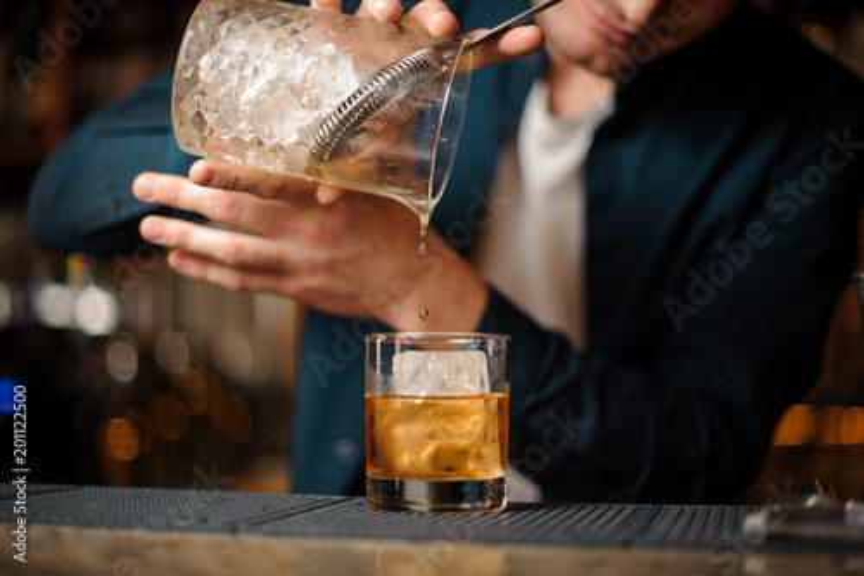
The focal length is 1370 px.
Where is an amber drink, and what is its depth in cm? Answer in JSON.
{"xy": [436, 422], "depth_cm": 72.0}
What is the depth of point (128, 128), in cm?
97.7
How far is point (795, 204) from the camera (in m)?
1.02
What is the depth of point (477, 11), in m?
1.06
